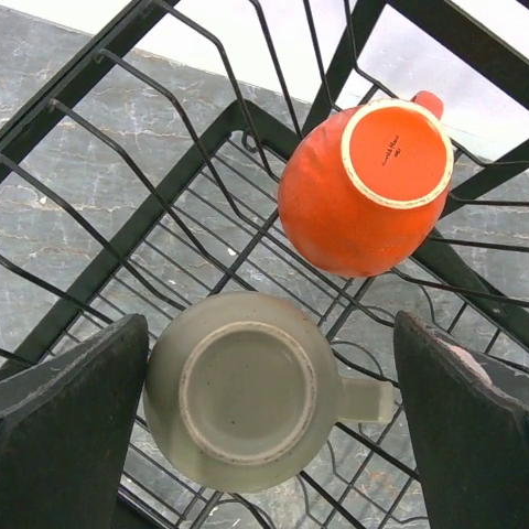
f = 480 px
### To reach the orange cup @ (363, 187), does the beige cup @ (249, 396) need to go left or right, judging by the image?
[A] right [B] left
[A] right

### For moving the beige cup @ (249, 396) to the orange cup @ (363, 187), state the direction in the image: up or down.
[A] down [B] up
[B] up

